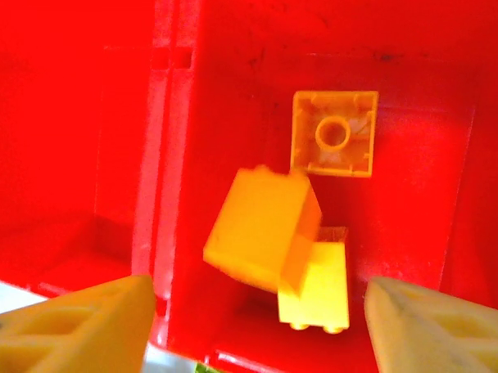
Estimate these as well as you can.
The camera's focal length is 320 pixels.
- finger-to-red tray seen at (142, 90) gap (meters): 0.158
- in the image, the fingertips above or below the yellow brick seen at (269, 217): below
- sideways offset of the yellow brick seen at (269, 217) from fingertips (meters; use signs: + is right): +0.003
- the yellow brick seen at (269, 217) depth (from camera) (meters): 0.125
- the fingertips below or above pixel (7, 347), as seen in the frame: above
